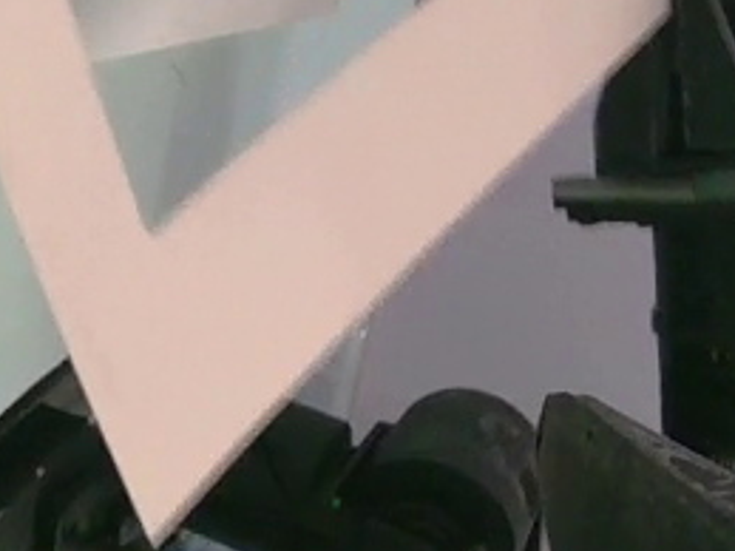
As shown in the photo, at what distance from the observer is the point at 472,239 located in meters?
0.760

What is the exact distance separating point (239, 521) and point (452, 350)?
1.198 feet

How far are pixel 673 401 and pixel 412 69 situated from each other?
0.185 m

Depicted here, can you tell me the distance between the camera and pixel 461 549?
16.50 inches

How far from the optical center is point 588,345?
0.764 meters

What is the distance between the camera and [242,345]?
0.728 ft

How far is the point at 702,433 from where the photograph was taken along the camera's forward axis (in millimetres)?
394

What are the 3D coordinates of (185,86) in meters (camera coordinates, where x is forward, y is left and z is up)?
(0.399, 0.061, 0.062)

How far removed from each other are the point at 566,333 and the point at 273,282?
0.555 m

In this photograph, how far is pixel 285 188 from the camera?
9.12 inches

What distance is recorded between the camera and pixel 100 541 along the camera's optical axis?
16.47 inches

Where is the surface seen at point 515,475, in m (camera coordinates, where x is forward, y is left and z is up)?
(0.441, -0.050, -0.071)

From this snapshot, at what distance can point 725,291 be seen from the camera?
0.380 m

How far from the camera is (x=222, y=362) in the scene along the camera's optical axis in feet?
0.713

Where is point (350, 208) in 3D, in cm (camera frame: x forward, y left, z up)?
(24.7, 0.4, 1.3)
